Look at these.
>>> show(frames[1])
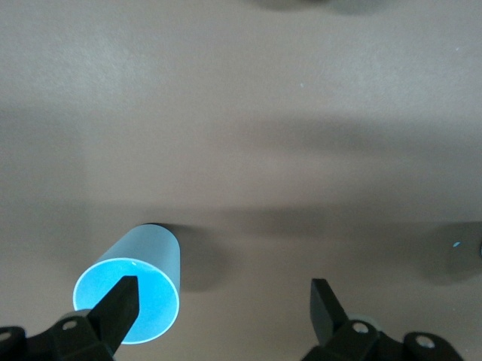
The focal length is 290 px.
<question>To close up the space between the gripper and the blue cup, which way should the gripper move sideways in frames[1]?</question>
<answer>Left.</answer>
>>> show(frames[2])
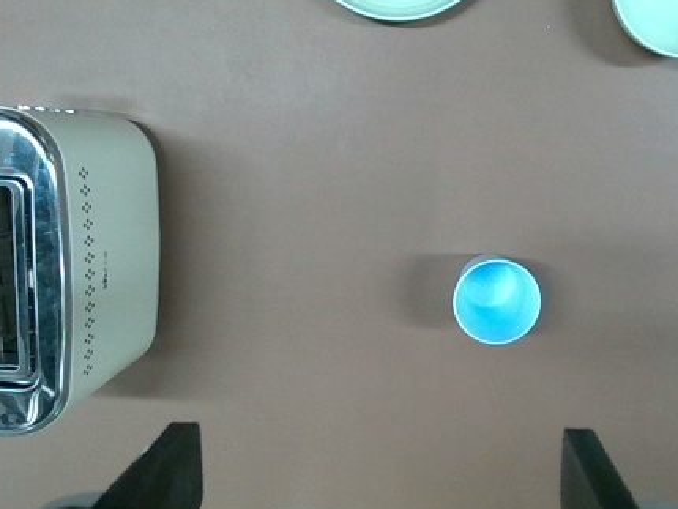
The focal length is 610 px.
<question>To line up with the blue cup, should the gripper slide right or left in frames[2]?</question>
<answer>Right.</answer>
